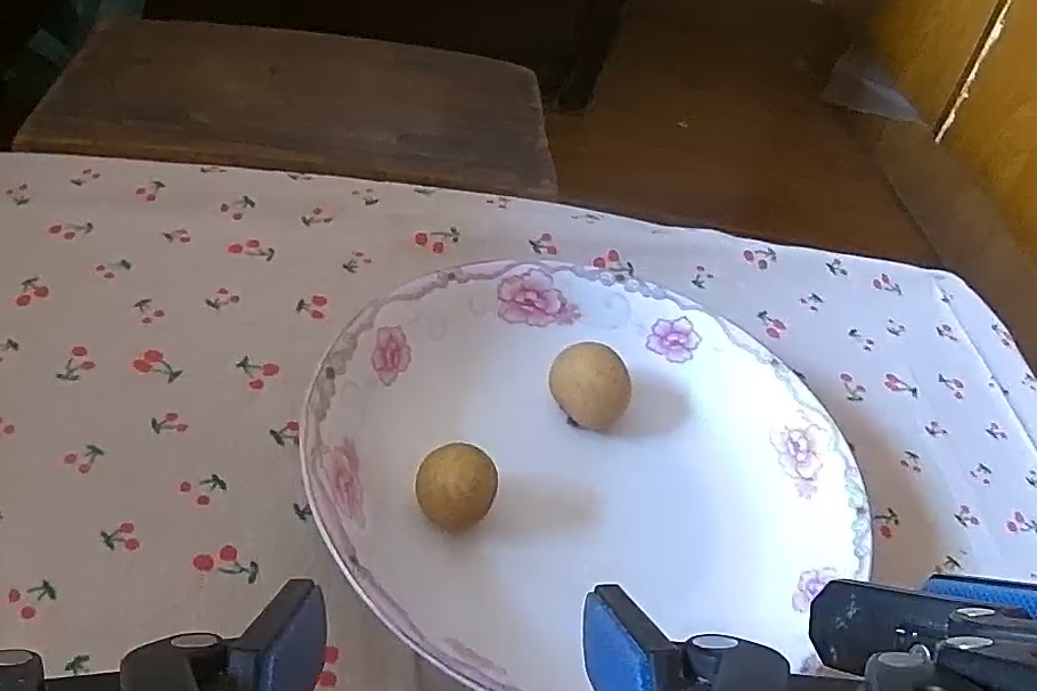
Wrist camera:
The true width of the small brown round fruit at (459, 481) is 2.6 cm.
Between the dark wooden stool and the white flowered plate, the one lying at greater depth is the dark wooden stool.
